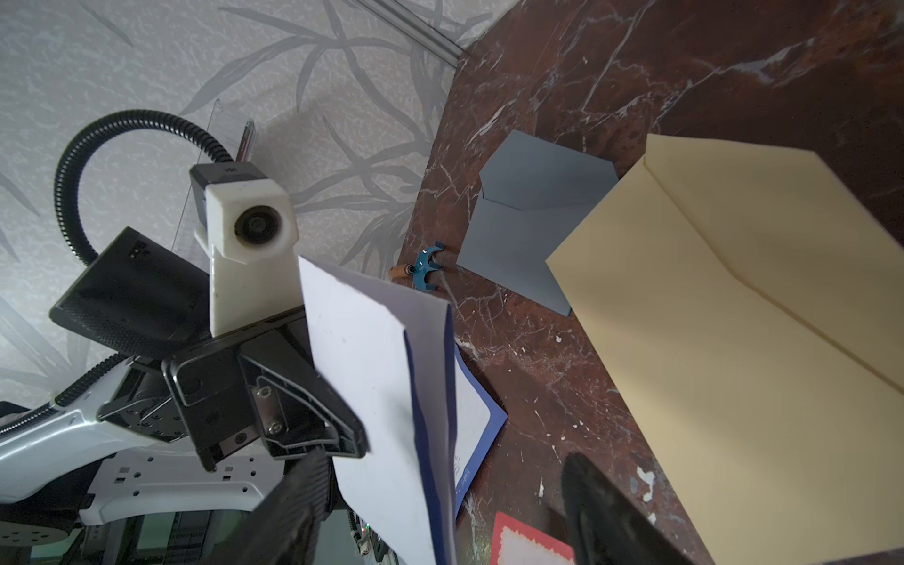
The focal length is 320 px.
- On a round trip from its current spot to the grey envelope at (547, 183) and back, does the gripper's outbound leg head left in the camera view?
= no
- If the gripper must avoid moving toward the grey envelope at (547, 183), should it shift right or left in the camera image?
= left
